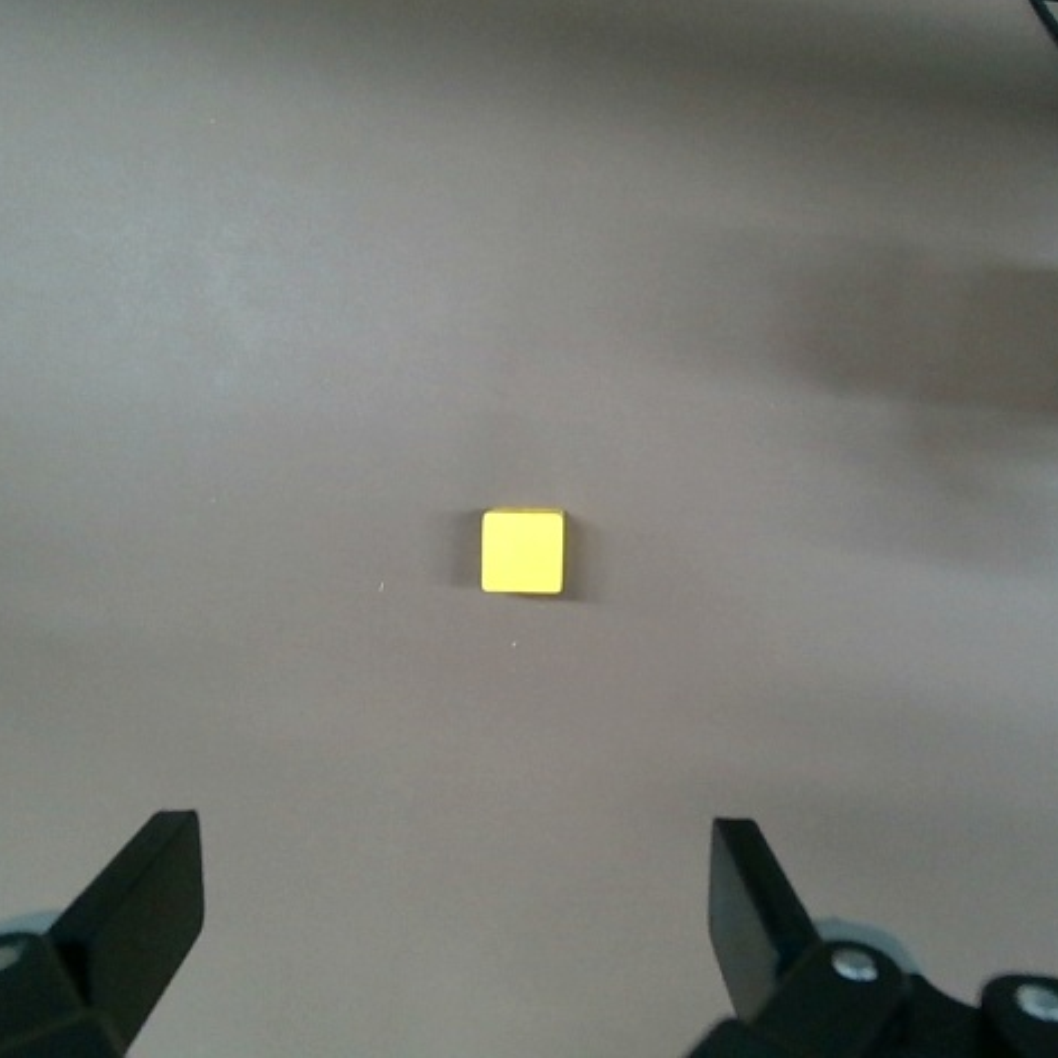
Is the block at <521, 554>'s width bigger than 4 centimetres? Yes
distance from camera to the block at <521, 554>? Around 53.3 centimetres.
